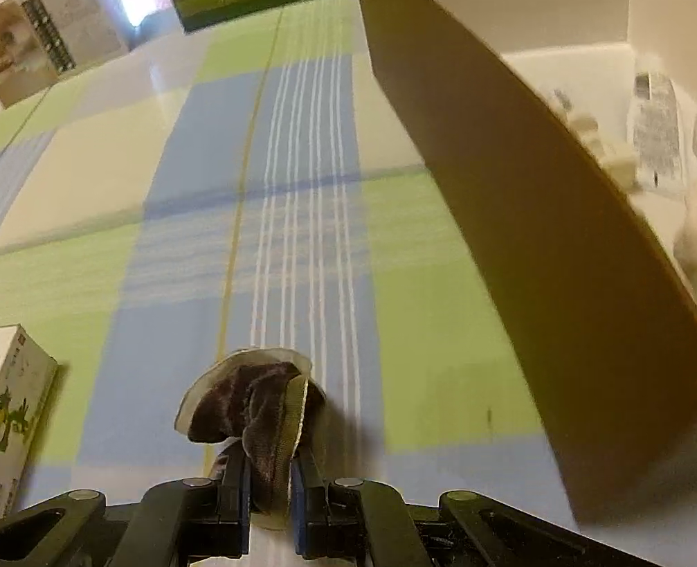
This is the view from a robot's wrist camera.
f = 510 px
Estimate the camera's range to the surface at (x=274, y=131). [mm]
359
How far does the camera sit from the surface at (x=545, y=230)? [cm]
15
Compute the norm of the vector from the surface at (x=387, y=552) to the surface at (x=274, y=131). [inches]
13
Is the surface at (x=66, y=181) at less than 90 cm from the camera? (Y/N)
Y.
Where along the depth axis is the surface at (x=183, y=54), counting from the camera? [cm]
49
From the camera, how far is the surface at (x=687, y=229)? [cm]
19
